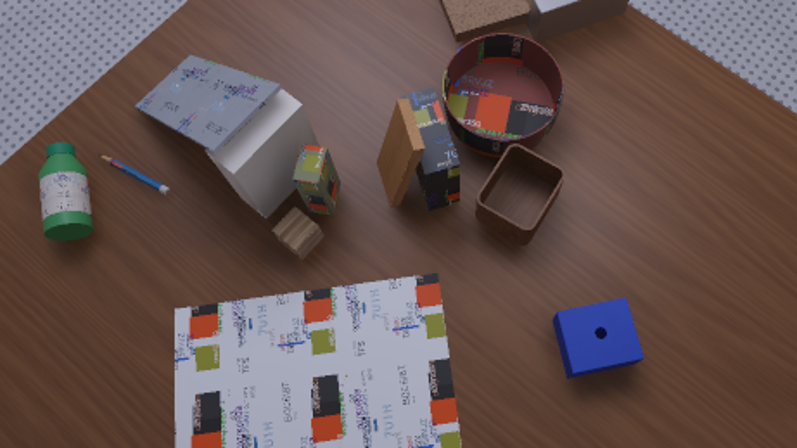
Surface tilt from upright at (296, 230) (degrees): 89
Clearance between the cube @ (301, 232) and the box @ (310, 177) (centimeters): 1.0
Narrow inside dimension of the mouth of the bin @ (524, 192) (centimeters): 6.7
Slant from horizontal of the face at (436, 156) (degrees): 0
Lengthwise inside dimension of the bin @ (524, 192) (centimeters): 8.0
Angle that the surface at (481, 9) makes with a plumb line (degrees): 90
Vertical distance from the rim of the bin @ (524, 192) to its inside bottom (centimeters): 5.3
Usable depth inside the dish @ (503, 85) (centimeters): 5.5
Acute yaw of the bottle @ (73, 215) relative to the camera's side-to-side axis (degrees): 76
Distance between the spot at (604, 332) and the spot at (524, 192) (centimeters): 18.8
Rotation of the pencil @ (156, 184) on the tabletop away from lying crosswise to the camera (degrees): 29
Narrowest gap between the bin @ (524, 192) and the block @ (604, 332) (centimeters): 9.0
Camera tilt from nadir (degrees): 19
